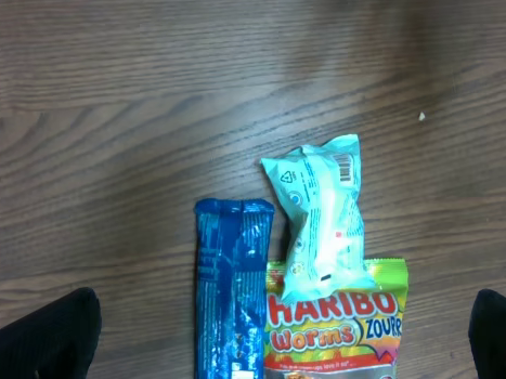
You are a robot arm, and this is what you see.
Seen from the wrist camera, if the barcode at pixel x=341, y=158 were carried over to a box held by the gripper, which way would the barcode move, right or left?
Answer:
Left.
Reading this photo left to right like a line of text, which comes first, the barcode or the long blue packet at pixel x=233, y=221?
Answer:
The long blue packet.
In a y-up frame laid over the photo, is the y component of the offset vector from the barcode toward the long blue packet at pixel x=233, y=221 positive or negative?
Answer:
Negative.
